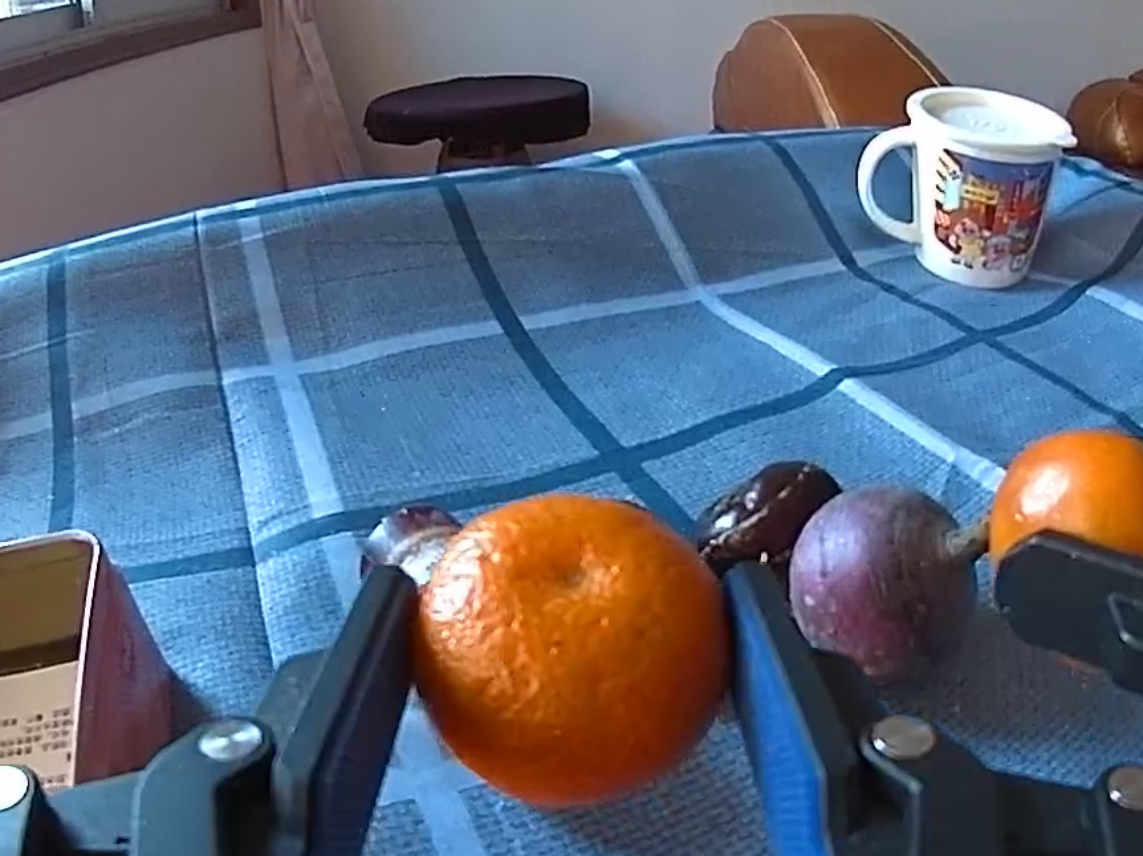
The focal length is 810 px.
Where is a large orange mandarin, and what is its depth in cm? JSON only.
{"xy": [572, 645], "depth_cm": 9.8}
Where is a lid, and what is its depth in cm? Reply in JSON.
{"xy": [999, 126], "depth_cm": 40.0}
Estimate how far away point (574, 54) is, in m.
2.35
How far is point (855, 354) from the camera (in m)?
0.35
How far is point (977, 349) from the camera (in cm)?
35.4
